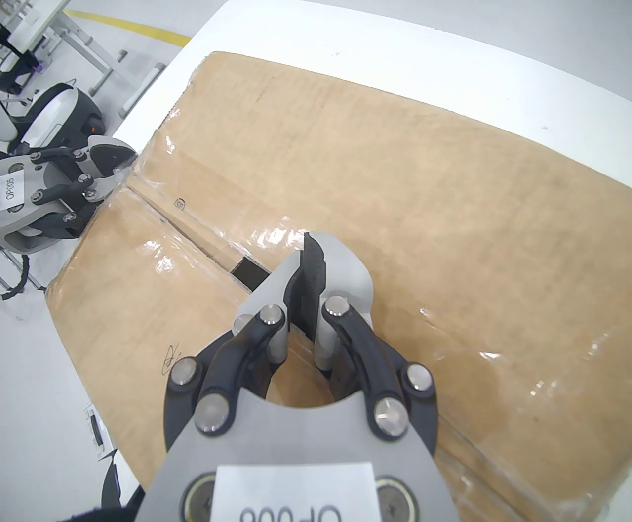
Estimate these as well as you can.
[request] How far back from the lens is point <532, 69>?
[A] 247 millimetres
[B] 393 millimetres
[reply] [A]
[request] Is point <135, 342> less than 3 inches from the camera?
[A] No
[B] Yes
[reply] [A]
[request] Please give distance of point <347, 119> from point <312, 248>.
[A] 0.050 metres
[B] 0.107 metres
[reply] [B]
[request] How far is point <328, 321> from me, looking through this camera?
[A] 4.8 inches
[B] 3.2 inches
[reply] [B]
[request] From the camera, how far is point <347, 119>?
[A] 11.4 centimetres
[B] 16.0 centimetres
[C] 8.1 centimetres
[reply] [B]
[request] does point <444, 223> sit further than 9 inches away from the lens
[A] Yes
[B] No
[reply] [B]
